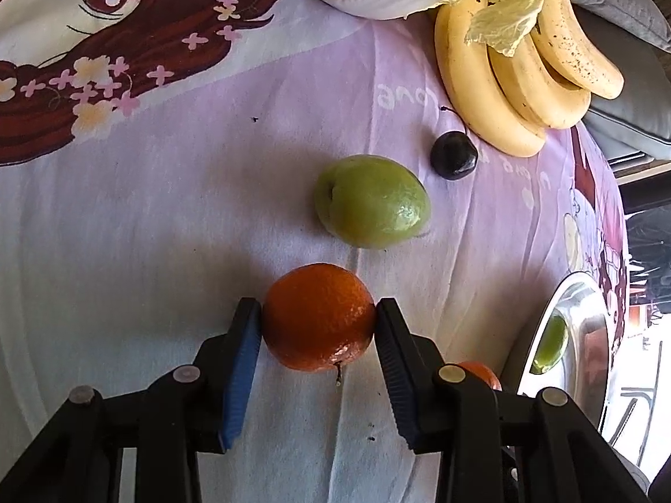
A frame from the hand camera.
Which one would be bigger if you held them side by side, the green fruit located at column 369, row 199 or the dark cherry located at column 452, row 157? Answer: the green fruit
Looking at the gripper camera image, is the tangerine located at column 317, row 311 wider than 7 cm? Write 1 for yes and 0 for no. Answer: 0
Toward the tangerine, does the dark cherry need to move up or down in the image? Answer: down
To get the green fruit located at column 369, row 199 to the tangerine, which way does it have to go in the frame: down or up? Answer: down
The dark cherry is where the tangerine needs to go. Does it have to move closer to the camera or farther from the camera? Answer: farther
